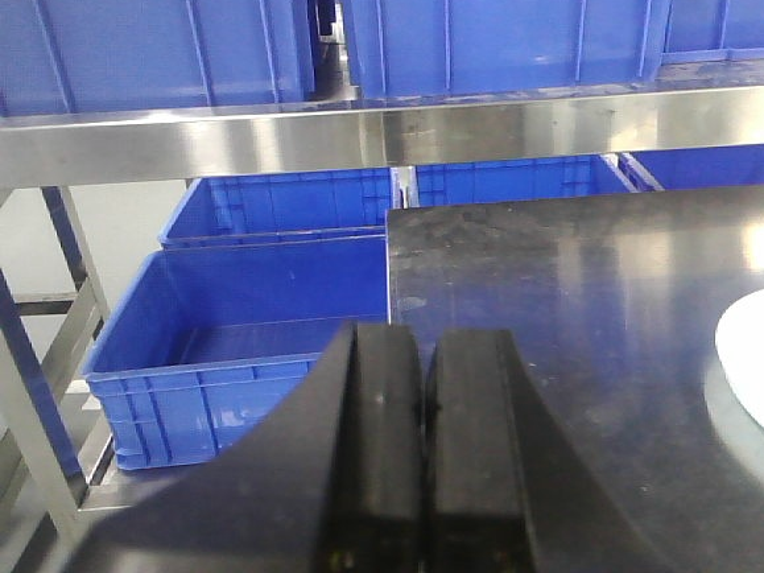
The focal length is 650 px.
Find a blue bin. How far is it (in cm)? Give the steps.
Location: (446, 17)
Opposite edges: (345, 18), (667, 18)
Size in the image = 667 − 345 = 322 px
Actual size ≈ 31.5 cm
Depth = focal length × actual size / size in the image = 650 × 31.5 / 322 = 63.6 cm
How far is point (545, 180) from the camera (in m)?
1.515
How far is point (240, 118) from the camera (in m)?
0.598
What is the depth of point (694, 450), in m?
0.359
